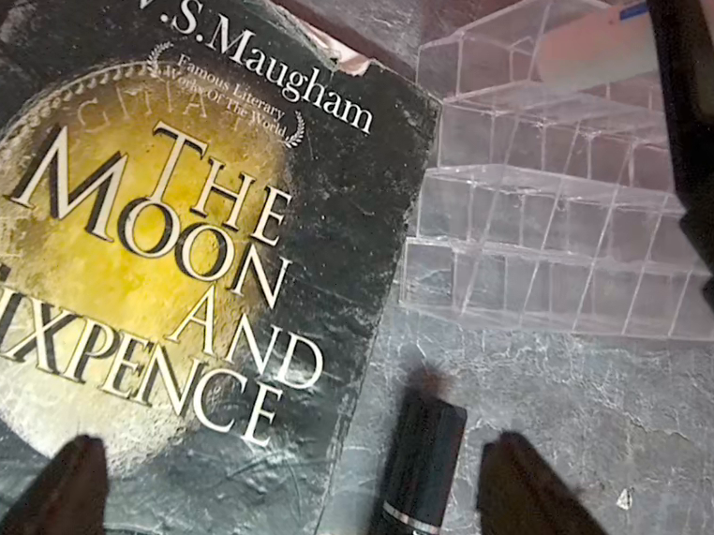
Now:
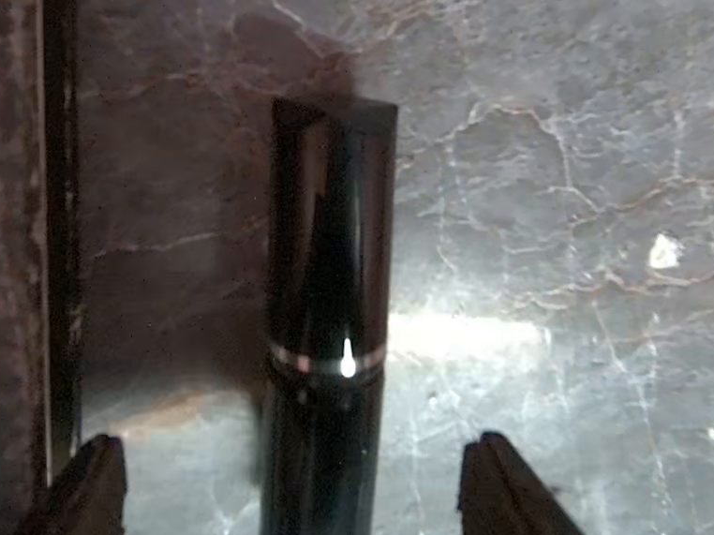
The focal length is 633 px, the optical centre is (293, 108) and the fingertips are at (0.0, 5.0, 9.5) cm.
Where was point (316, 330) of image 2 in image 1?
[420, 506]
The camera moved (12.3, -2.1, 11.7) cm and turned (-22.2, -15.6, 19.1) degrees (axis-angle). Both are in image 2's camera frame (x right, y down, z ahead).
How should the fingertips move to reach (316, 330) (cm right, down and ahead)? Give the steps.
Match in image 1: (420, 506)
Lens distortion: small
Without the rotation = (420, 506) rotated by (22.2, 15.6, -19.1) degrees = (667, 161)
Disparity in x = 667 - 316 = 351 px
Pixels from centre = 667 - 293 = 374 px
Depth = (focal length * move right - pixels from centre * move ahead) / disparity = (633 * 12.3 - 374 * 11.7) / 351 = (7785.9 - 4375.8) / 351 = 3410.1 / 351 = 9.7 cm
Right of the camera: about 0.4 cm
Down from the camera: about 3.2 cm
Offset = (right, down, depth) - fingertips = (0.4, 3.2, 9.7) - (0.0, 5.0, 9.5) = (0.4, -1.8, 0.2) cm
Between the fingers? maybe
